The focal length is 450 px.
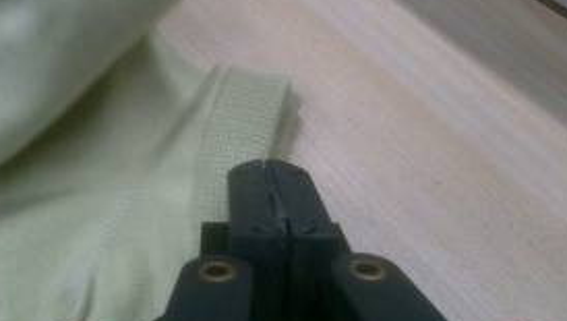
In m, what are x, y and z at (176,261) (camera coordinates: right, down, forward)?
(-0.024, 0.023, 0.099)

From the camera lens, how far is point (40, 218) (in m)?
0.111

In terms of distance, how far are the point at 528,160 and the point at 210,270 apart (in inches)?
4.01

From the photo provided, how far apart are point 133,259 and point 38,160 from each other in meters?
0.051

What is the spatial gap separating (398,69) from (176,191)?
8.1 cm

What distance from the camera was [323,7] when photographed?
0.523ft

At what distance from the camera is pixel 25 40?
96 mm

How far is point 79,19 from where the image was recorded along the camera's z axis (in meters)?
0.097

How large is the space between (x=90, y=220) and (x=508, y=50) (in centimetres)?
13.3

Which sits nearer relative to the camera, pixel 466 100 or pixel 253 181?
pixel 253 181

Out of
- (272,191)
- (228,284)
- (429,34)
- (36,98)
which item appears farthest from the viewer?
(429,34)

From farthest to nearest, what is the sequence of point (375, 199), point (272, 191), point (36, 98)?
point (375, 199)
point (36, 98)
point (272, 191)

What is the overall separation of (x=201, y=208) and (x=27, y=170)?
59mm

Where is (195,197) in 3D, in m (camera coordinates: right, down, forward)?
(-0.021, 0.009, 0.103)

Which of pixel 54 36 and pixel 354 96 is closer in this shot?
pixel 54 36

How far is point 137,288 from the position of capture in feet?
0.314

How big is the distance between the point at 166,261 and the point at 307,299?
0.041m

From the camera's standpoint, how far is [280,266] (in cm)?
7.2

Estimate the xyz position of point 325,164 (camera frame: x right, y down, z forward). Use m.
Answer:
(0.012, 0.001, 0.131)

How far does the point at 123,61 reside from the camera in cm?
14.1

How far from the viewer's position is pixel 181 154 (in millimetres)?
116

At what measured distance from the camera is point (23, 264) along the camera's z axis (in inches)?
4.02

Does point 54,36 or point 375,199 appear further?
point 375,199
